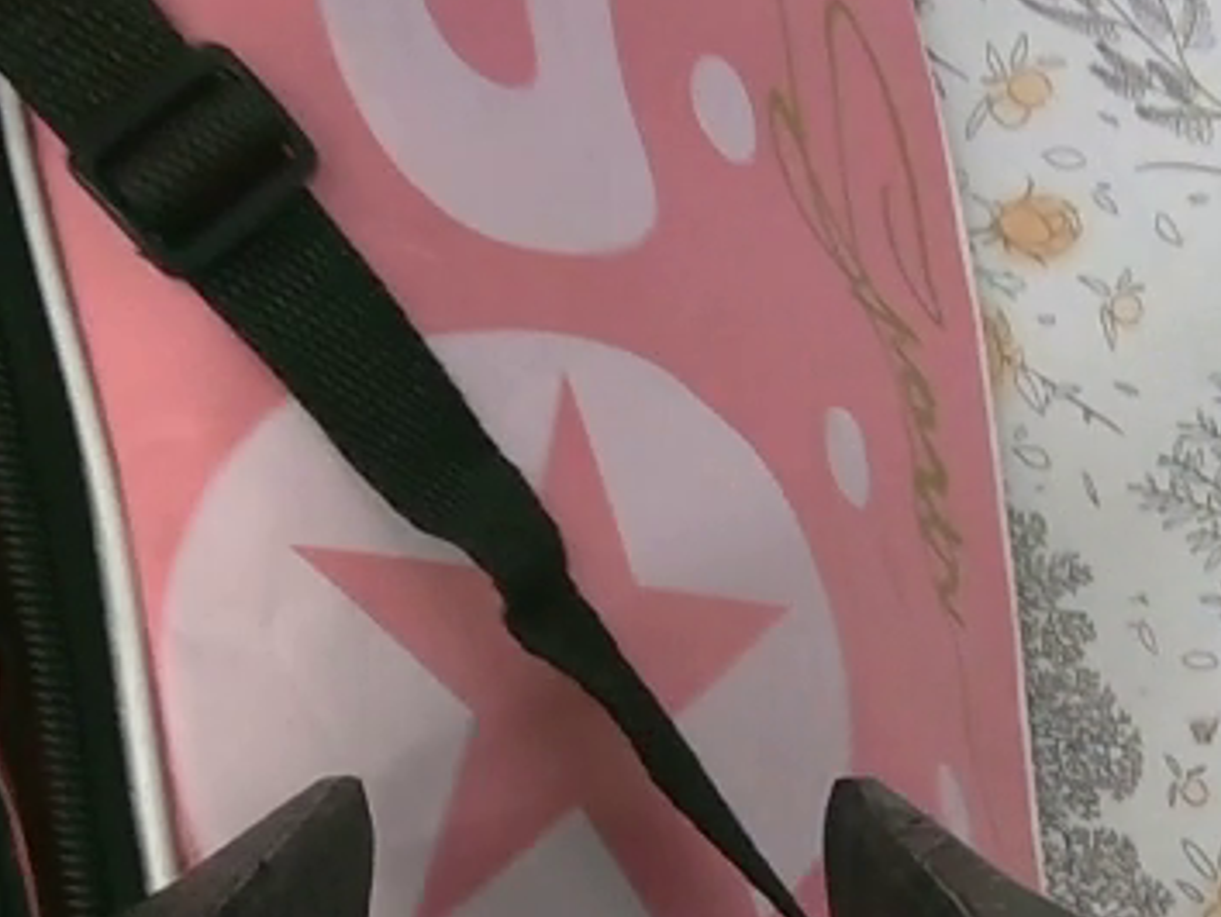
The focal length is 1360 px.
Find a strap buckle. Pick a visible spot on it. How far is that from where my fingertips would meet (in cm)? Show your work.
Where the fingertips would meet: pixel (587, 818), depth ≈ 14.9 cm
Strap buckle: pixel (263, 170), depth ≈ 15.7 cm
Ahead = object depth - fingertip depth = 15.7 - 14.9 = 0.8 cm
Right of the fingertips ≈ -3.8 cm
Down from the fingertips ≈ -7.5 cm
Distance = √(ahead² + right² + down²) = √(0.8² + (-3.8)² + (-7.5)²) = 8.4 cm
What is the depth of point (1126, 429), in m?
0.314
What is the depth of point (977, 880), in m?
0.109
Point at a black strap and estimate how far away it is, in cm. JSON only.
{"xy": [181, 143], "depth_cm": 15.3}
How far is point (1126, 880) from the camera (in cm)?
29.2
